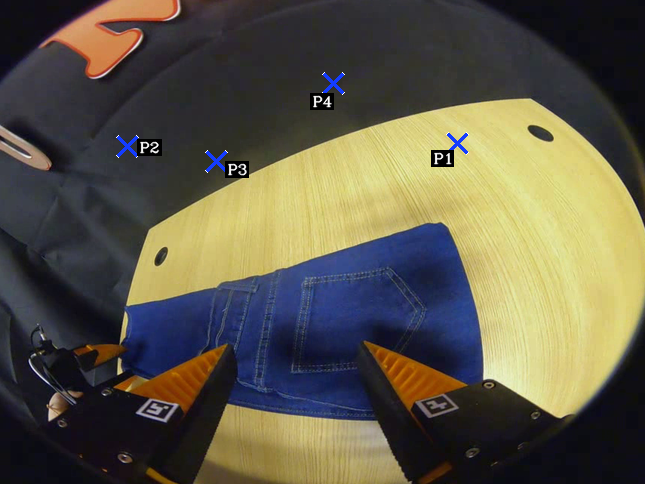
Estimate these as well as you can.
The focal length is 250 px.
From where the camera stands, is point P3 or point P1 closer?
point P1
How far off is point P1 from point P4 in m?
0.204 m
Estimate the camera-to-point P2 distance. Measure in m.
0.300 m
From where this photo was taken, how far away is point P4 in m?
0.289 m
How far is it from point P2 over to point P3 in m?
0.184 m
